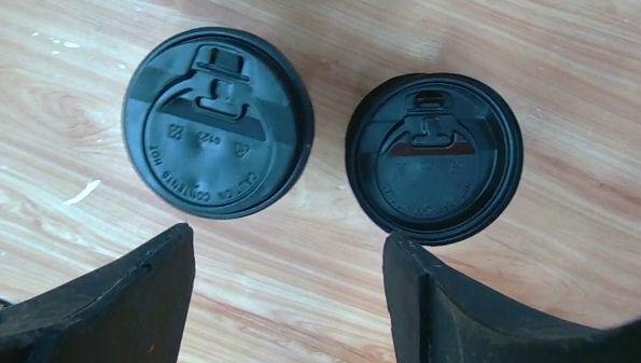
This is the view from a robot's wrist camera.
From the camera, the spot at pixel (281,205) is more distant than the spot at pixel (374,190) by 0.075m.
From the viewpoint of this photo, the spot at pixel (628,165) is 0.320m away.
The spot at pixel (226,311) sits 0.355m from the camera.
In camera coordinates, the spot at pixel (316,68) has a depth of 0.312m.
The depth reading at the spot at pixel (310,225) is 0.337m.
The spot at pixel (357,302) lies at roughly 0.349m from the camera.
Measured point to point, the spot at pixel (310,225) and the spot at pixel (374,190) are 0.090m apart.
